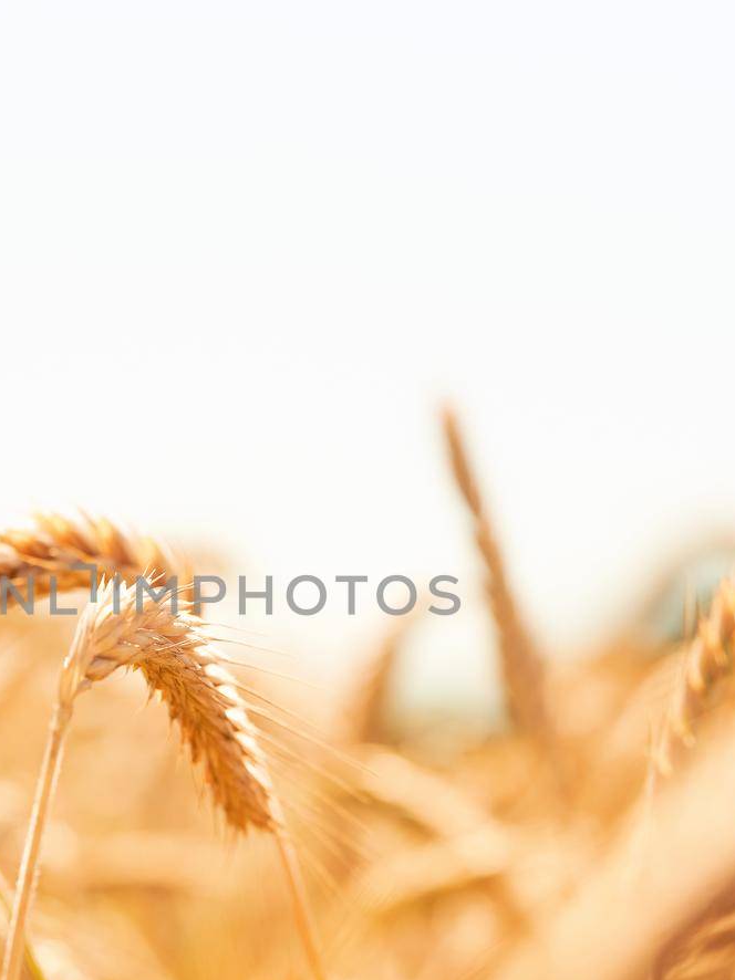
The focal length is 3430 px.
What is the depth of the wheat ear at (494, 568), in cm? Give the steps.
Edge pixels: (456, 413), (534, 746)
Physical span ≈ 8.2 cm
Span in the image = √((534 - 456)² + (746 - 413)²) = 342 px
Distance from the camera = focal length × physical span / span in the image = 3430 × 8.2 / 342 = 82.2 cm
